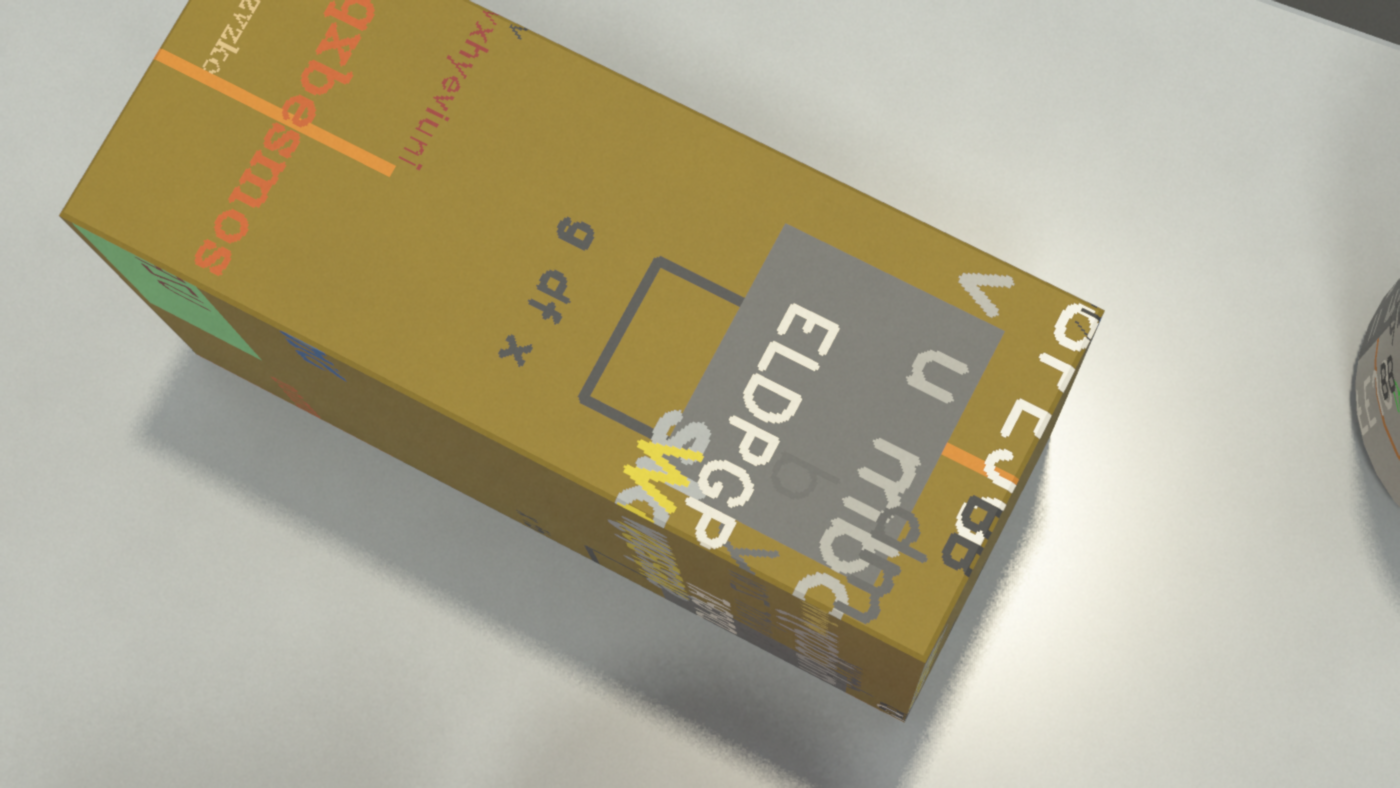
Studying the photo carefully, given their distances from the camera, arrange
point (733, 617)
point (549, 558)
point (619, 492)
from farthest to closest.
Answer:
point (549, 558)
point (733, 617)
point (619, 492)

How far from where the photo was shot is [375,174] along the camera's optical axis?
403 millimetres

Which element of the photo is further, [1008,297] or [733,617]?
[733,617]

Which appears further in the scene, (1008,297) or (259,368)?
(259,368)

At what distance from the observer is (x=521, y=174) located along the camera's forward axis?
40.2cm

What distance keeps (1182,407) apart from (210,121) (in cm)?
19.6

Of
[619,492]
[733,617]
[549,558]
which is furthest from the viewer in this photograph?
[549,558]

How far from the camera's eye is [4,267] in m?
0.502

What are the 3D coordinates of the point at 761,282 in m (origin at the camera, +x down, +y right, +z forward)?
(-0.018, 0.010, 0.396)

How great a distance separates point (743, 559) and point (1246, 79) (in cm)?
17.6

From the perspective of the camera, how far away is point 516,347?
396mm

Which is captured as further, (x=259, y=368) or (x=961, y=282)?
(x=259, y=368)

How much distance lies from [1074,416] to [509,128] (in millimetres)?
140

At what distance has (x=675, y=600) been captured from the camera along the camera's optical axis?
47.4 centimetres

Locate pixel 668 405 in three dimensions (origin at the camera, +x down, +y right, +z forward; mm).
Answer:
(2, -5, 392)

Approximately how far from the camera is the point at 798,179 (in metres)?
0.400

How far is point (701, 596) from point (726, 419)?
0.064 m

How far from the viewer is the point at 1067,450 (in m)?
0.484

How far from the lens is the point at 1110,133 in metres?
0.498

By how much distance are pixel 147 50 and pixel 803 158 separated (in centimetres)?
13.6

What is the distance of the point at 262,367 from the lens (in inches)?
18.07

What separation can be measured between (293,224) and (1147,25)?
191mm

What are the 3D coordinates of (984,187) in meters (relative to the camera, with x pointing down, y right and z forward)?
(-0.041, 0.057, 0.497)
